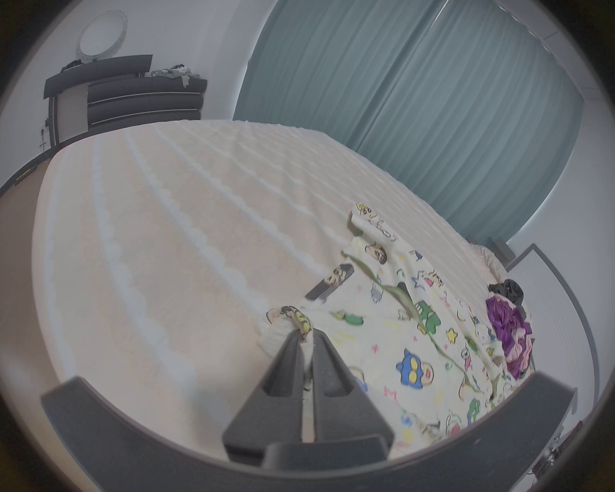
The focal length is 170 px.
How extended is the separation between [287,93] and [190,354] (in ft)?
6.457

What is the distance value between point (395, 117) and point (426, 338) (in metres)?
1.539

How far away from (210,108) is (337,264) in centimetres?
224.6

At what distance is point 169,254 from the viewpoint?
12.2 cm

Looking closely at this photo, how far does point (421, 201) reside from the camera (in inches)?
36.01

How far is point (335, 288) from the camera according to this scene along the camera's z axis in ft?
0.548

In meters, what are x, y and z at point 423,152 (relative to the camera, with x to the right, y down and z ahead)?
(0.941, -0.752, 1.060)

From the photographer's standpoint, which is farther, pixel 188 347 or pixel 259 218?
pixel 259 218

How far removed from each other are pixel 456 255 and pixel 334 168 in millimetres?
591

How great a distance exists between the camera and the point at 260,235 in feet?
0.603

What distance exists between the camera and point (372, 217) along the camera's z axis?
0.318 metres

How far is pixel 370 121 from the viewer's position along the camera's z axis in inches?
44.46

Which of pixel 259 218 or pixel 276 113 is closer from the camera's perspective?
pixel 259 218

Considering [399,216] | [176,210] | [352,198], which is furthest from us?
[399,216]

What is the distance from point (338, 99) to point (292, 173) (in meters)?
1.400

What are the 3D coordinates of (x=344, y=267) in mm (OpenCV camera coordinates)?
(41, 24, 180)

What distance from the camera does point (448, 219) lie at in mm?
1184

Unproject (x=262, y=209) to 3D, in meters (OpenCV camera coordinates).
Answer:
(-0.059, -0.048, 0.216)

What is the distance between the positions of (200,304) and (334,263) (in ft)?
0.484

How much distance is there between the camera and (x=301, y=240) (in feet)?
0.677

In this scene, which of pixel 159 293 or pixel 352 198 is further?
pixel 352 198

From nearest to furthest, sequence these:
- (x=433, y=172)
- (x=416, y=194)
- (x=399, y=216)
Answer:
(x=399, y=216) → (x=433, y=172) → (x=416, y=194)

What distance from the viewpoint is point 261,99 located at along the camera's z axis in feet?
4.589
